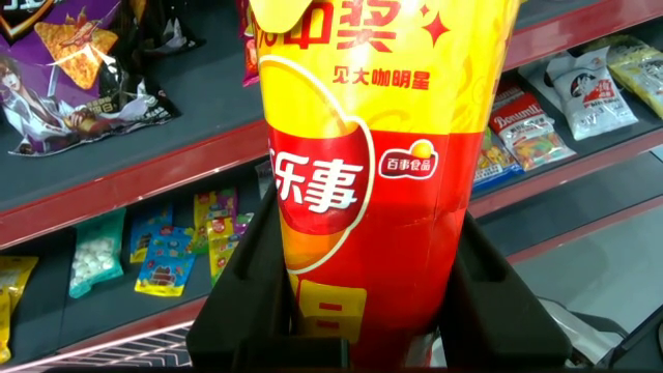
Q1. camera distance: the point at (104, 270) less than the point at (395, 192)? Yes or no?
A1. no

Q2. Along the optical axis, what's the offset from the point at (38, 169) to the point at (126, 299)?
A2. about 33.7 centimetres

Q3. Report the depth value at the point at (512, 321).
A3. about 6.6 centimetres

Q4. What's the depth to the point at (353, 310)?
A4. about 7.3 centimetres

Q5. i need the depth for the point at (439, 213)
A5. about 6.5 centimetres

